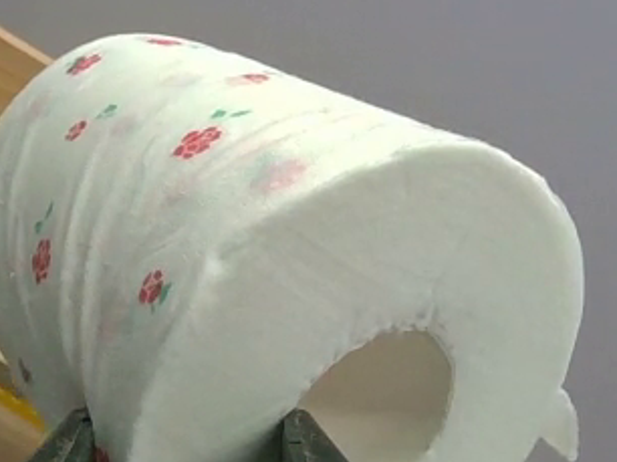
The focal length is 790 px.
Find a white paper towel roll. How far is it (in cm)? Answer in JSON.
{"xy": [206, 243], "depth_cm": 11.8}
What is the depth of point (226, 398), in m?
0.12
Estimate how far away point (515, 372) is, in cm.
16.0
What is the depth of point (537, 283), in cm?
15.0
